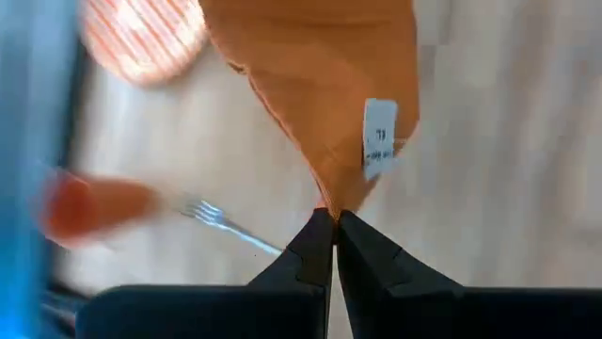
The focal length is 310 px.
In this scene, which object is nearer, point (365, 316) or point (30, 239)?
point (365, 316)

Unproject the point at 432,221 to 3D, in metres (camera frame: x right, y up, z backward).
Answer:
(0.139, -0.053, -0.327)

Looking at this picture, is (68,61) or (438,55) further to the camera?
(68,61)

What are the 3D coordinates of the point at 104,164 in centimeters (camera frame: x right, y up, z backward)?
(-30.6, 1.2, -46.6)

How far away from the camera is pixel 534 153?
0.298 meters

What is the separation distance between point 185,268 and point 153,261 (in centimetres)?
5.6

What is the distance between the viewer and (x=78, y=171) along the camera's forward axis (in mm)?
480

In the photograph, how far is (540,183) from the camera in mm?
297

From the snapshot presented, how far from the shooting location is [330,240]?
0.081 m

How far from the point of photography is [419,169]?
331 millimetres

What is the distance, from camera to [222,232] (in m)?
0.404

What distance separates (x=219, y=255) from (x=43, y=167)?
1.154ft

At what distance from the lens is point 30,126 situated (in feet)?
1.653

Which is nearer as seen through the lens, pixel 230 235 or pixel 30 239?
pixel 230 235

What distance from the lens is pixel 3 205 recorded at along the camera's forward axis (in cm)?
51.1

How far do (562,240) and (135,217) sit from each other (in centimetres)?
46.2

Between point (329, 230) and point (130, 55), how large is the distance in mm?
489

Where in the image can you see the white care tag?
[378,139]
